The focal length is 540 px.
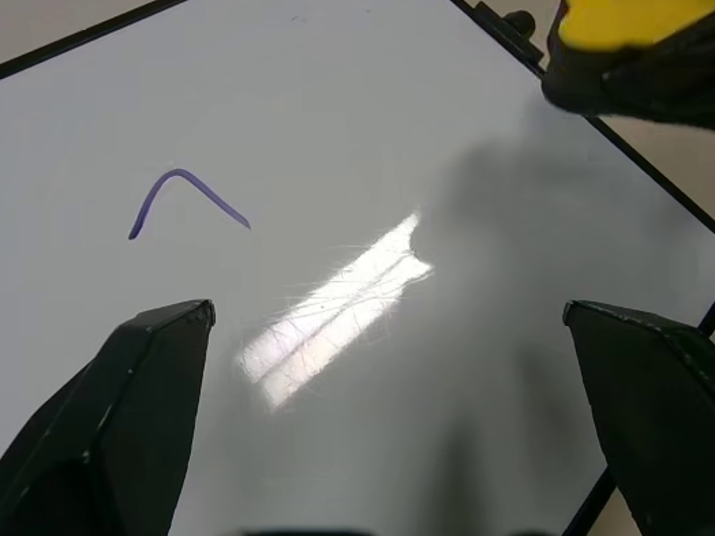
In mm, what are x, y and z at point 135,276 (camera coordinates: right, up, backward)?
(-60, -2, -144)

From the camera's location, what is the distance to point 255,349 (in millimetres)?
145

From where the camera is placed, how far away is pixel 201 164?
0.548 ft

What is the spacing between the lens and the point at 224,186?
0.166m

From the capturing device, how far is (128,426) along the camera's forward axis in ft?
0.212

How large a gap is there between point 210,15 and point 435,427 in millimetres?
164

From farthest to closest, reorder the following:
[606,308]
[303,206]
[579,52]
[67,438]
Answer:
[303,206]
[579,52]
[606,308]
[67,438]

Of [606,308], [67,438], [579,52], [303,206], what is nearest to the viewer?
[67,438]

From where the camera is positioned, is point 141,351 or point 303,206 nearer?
point 141,351

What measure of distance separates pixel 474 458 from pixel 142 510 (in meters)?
0.101

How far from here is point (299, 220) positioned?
0.553ft

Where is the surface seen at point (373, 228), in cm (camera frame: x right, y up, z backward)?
(0.5, 1.3, -17.5)

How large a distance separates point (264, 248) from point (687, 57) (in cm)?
11.4

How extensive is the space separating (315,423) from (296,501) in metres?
0.020

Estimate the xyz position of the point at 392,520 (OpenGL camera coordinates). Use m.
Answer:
(0.009, -0.063, -0.133)

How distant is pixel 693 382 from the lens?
68mm

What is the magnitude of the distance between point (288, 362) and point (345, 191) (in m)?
0.063

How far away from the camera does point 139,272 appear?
145mm

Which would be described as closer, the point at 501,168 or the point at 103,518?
the point at 103,518

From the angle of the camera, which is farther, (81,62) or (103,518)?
(81,62)

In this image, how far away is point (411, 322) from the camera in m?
0.162

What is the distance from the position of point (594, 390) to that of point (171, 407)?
0.071 meters

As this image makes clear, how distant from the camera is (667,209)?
0.734ft
